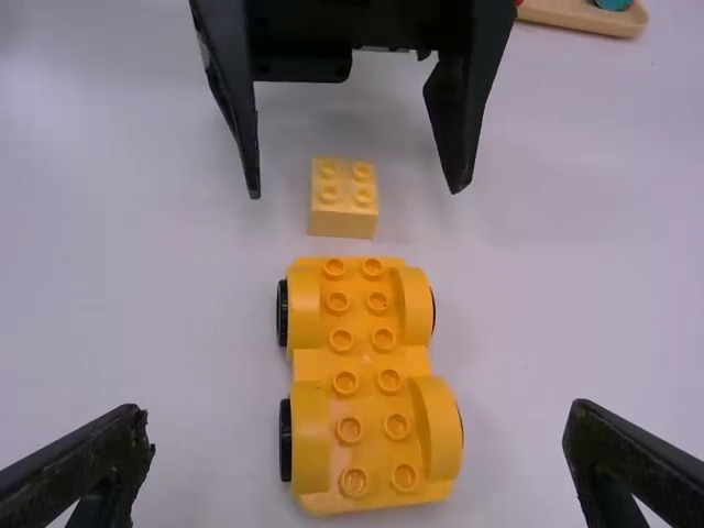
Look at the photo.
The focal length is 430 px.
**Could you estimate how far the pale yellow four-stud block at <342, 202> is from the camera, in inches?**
8.0 in.

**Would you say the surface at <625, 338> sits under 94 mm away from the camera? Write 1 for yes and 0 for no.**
0

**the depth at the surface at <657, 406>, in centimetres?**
19.3 cm.

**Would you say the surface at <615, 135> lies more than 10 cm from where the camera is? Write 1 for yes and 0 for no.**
1

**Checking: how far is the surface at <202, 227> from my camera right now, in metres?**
0.208 m.

